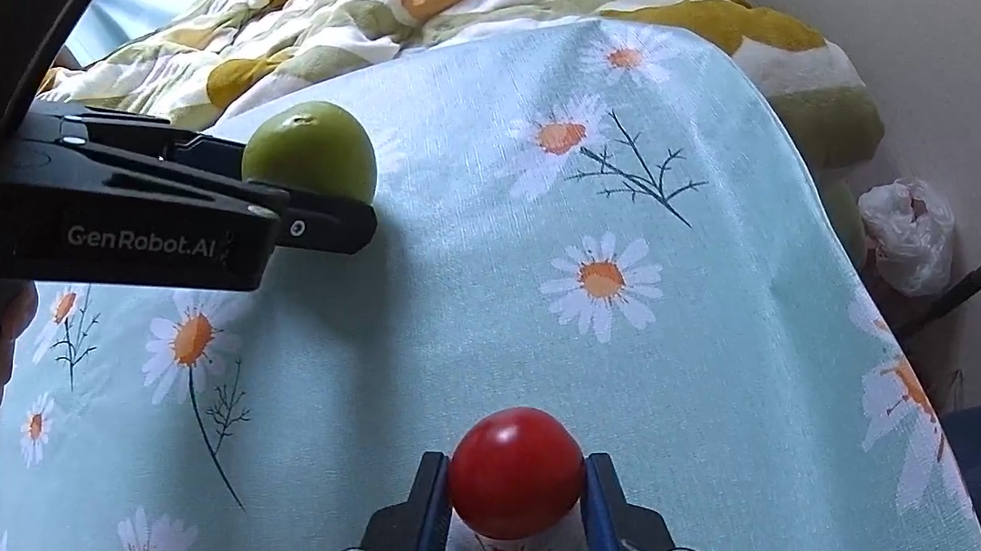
<question>How wide is the red tomato seen at (517, 472) from the gripper's point of view?</question>
<answer>33 millimetres</answer>
<question>Could you tell me how far apart the red tomato seen at (517, 472) and the green fruit seen at (313, 145) really are?</question>
<answer>122 millimetres</answer>
<question>Which is closer: the green fruit seen at (313, 145), the red tomato seen at (517, 472)?</question>
<answer>The red tomato</answer>
